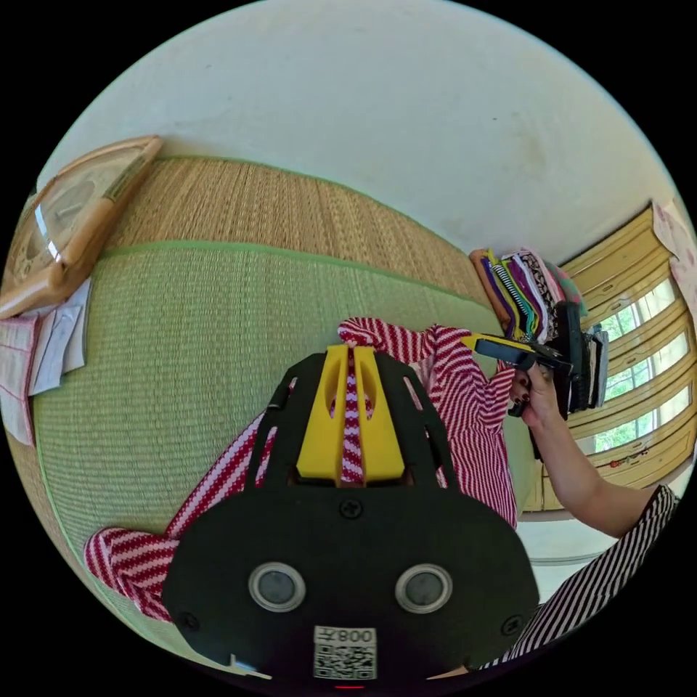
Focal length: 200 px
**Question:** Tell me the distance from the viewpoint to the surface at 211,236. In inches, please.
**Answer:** The surface at 211,236 is at a depth of 7.8 inches.

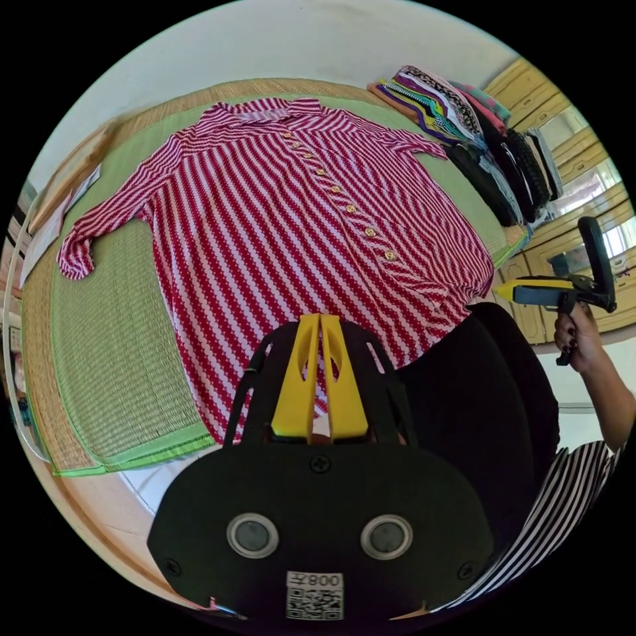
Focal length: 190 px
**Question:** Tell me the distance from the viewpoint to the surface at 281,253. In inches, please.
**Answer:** The surface at 281,253 is at a depth of 7.8 inches.

